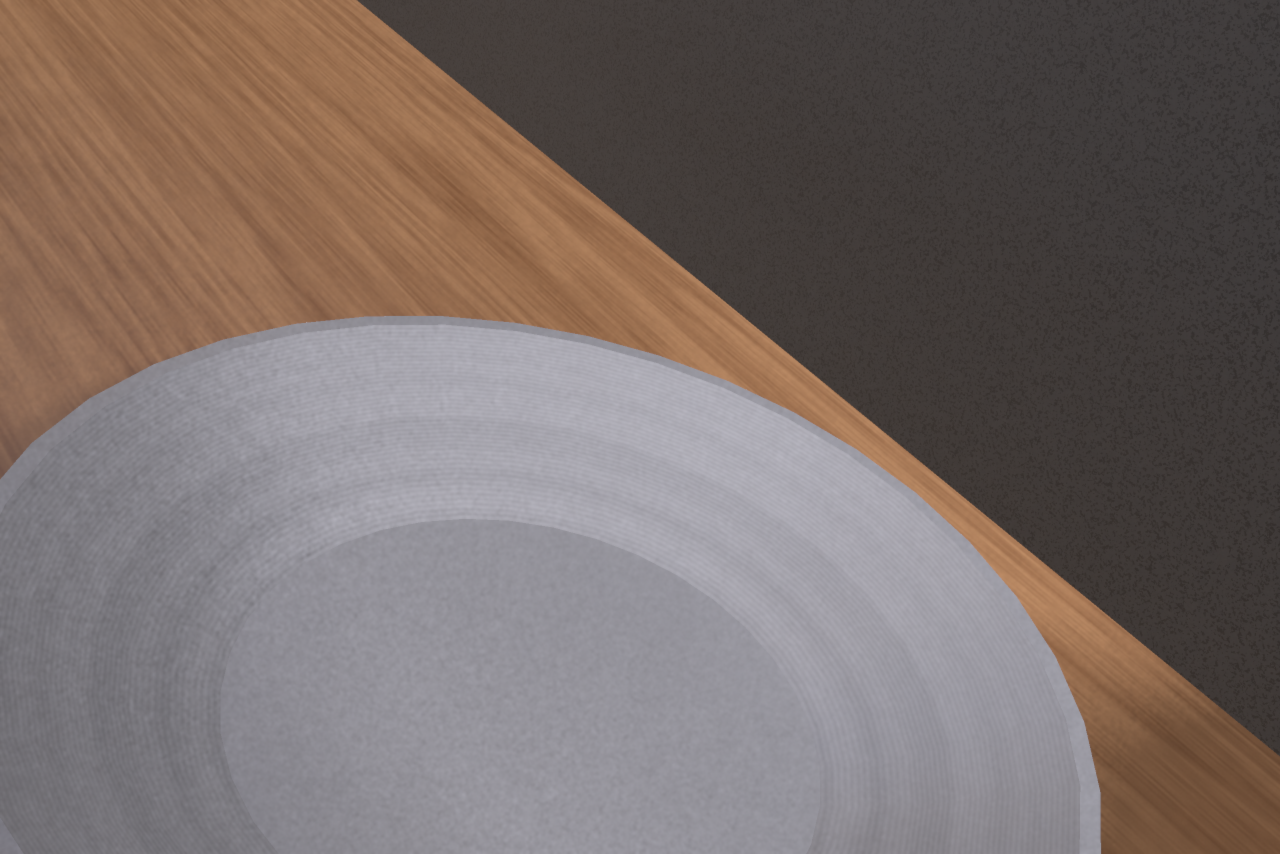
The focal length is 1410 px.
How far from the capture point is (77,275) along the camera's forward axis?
11.36 inches

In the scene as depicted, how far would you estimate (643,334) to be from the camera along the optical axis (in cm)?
32.7

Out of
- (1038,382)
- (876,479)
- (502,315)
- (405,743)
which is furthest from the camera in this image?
(1038,382)

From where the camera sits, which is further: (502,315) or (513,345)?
(502,315)

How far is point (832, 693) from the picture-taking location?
9.11 inches

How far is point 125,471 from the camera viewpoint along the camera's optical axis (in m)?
0.214

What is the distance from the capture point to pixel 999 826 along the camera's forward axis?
0.657 feet

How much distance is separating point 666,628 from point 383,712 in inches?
2.08

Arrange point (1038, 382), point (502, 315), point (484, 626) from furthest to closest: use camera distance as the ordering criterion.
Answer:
point (1038, 382) > point (502, 315) > point (484, 626)

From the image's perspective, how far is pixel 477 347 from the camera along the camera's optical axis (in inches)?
10.35

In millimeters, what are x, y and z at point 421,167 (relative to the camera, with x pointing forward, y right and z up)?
(371, -57, 68)

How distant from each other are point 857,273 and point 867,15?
11.7 cm

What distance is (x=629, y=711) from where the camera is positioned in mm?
220

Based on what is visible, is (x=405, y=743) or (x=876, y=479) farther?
(x=876, y=479)

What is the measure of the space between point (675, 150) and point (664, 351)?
1.471 ft

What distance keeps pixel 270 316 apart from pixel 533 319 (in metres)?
0.059

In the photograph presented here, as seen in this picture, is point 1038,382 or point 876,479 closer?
point 876,479

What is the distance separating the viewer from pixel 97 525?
0.673 ft

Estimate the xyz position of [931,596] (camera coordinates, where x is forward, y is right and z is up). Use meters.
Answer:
(0.240, 0.049, -0.029)

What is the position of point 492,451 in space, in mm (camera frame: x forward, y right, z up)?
(257, -27, -4)

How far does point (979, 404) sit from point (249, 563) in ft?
1.503

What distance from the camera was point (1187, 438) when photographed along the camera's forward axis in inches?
21.74

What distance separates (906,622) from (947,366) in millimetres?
415
